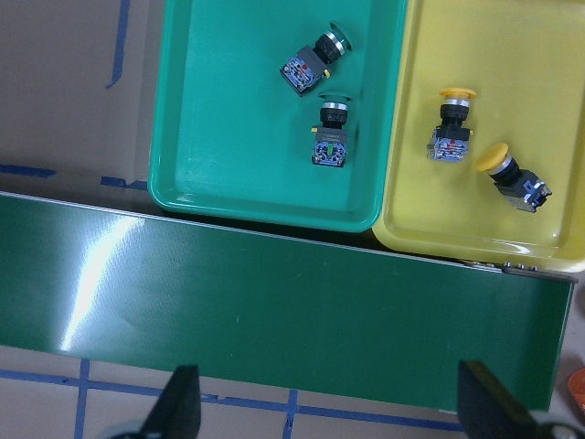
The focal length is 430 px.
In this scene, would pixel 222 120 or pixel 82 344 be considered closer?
pixel 82 344

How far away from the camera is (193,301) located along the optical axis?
41.9cm

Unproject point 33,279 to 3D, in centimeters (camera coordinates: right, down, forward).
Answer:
(-25.6, 5.9, 41.5)

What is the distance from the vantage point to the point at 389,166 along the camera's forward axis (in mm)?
454

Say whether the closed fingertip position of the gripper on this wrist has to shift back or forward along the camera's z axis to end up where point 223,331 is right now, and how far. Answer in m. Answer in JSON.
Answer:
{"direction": "forward", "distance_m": 0.261}

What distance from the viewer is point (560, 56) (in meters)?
0.474

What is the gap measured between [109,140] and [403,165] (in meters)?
0.332

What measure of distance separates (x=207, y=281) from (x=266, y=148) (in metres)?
0.161

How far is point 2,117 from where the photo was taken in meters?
0.470

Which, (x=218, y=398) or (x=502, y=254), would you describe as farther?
(x=218, y=398)

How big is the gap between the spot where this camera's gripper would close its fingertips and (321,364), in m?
0.277

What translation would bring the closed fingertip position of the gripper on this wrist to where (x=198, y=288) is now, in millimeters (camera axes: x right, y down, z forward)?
(-106, 10, 258)

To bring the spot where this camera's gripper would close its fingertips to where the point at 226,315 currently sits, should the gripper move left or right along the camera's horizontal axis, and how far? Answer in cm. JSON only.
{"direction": "left", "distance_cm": 7.9}

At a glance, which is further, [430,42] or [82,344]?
[430,42]

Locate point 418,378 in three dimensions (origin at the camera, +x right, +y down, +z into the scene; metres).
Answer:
(0.124, 0.159, 0.425)

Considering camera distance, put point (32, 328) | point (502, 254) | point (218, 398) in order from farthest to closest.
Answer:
point (218, 398), point (502, 254), point (32, 328)

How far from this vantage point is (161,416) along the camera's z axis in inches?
4.45

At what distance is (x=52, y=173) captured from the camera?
476 millimetres

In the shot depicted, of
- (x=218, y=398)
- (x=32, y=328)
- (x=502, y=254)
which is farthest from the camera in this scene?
(x=218, y=398)

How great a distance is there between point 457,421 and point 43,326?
471 millimetres

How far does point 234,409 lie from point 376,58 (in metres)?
0.432

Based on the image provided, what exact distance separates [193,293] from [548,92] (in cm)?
44.6

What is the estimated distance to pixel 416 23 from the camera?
0.469 metres

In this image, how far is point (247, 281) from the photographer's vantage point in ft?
1.371

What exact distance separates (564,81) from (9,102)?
2.036 ft

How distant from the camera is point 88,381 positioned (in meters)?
0.494

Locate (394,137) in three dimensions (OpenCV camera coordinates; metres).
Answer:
(0.107, -0.087, 0.454)
